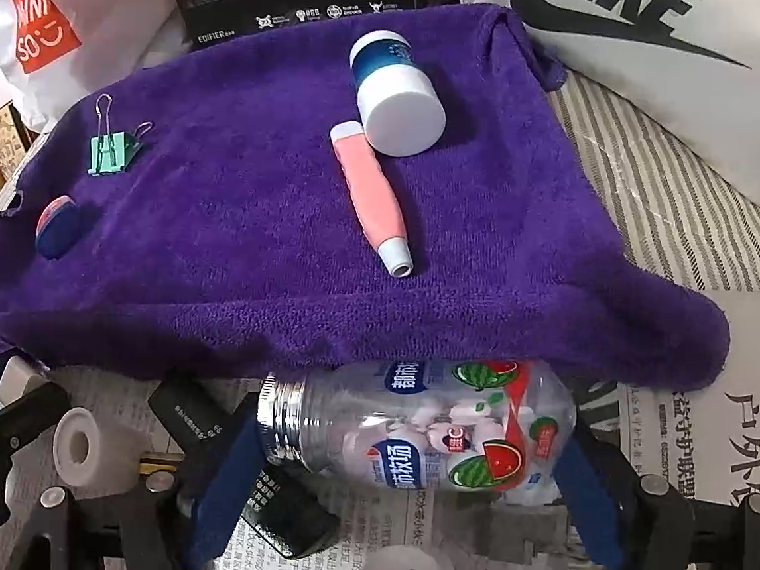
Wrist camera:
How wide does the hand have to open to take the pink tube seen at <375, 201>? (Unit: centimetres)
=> About 1.6 centimetres.
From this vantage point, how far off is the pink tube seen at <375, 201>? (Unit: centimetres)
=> About 15.3 centimetres.
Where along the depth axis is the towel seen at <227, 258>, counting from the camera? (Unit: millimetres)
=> About 161 millimetres.
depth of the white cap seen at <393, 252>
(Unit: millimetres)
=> About 142 millimetres.
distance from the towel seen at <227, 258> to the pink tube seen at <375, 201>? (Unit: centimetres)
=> About 6.8 centimetres.
